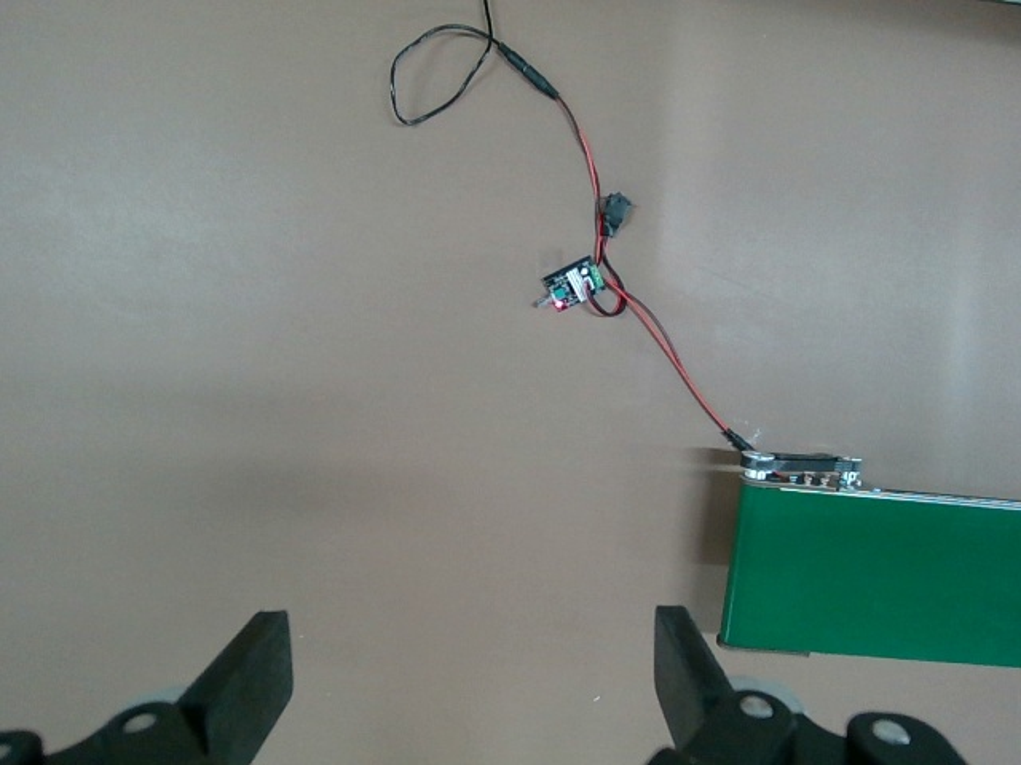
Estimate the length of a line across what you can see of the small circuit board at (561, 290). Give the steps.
Physical span ≈ 6.5 cm
Edges: (536, 303), (598, 272)
Span in the image = √((598 - 536)² + (303 - 272)²) = 69 px
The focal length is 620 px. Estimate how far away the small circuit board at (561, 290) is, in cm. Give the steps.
Distance = focal length · physical span / span in the image = 620 · 6.5 / 69 = 58.4 cm
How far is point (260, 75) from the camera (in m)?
0.550
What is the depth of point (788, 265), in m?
0.585
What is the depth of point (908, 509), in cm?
54.4
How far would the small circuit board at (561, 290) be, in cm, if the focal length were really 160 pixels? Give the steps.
Distance = focal length · physical span / span in the image = 160 · 6.5 / 69 = 15.1 cm
